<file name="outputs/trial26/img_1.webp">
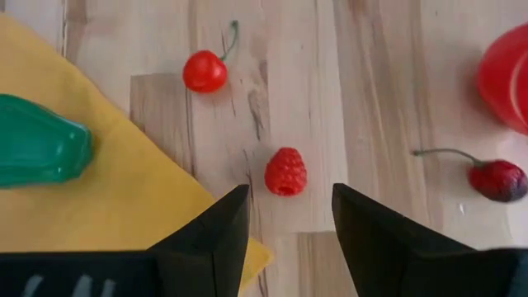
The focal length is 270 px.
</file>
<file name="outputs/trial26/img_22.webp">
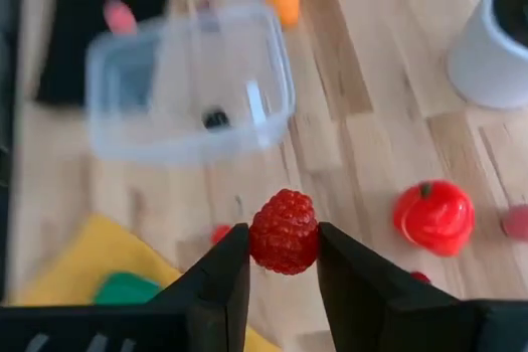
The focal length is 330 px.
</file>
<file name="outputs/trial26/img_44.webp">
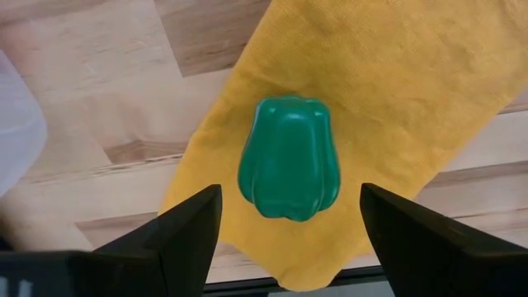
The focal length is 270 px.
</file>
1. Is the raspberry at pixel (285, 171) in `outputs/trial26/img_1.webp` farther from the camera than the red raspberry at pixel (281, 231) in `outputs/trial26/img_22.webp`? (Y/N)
Y
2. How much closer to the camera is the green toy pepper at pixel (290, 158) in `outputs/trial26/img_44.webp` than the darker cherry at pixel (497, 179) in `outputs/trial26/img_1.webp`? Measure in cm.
2.9 centimetres
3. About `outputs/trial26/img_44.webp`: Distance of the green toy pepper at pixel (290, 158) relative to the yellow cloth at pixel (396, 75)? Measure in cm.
6.2 centimetres
